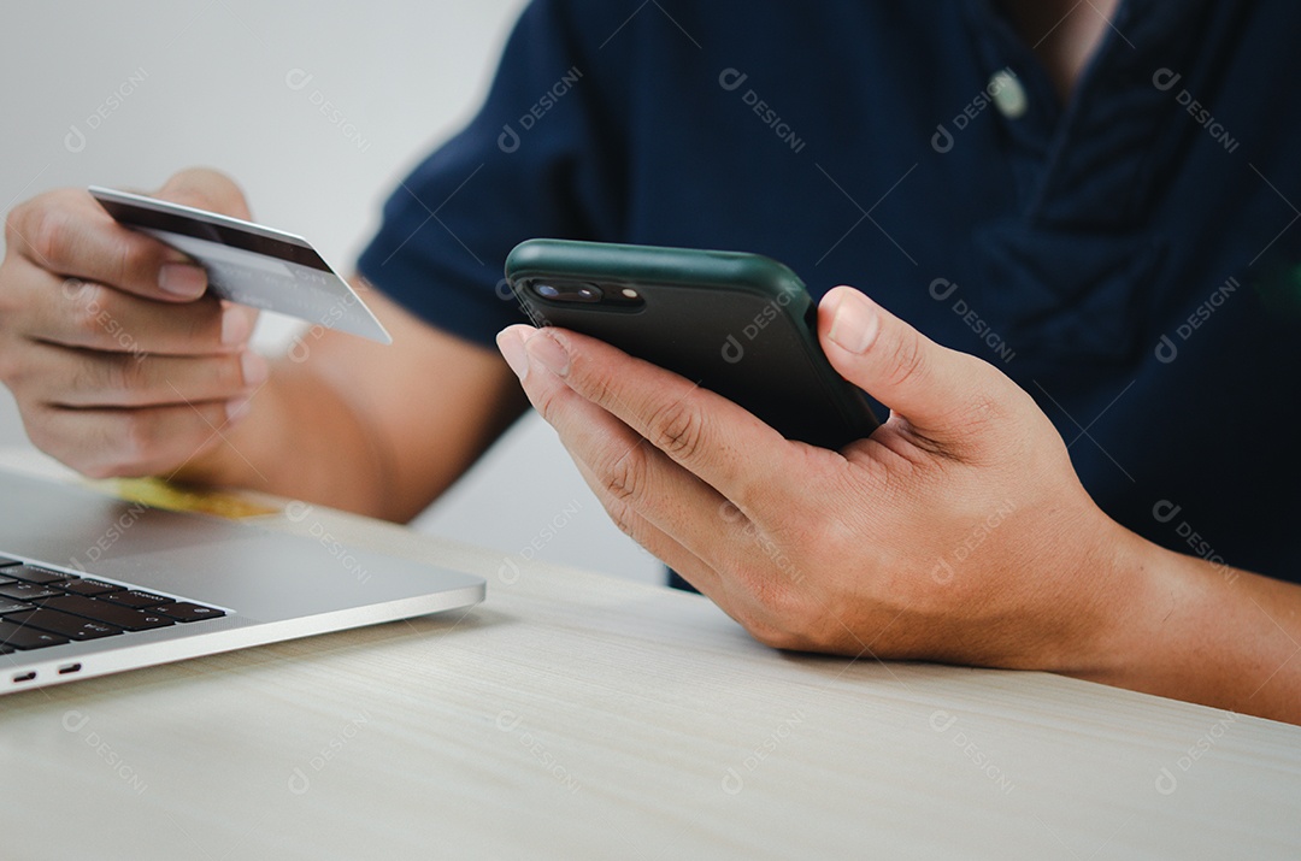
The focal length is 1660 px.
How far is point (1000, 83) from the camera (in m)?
0.621
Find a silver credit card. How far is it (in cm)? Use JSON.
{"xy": [248, 261], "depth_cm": 48.5}
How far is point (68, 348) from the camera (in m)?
0.567
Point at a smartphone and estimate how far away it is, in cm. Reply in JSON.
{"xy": [699, 325], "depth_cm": 38.5}
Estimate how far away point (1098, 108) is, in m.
0.584
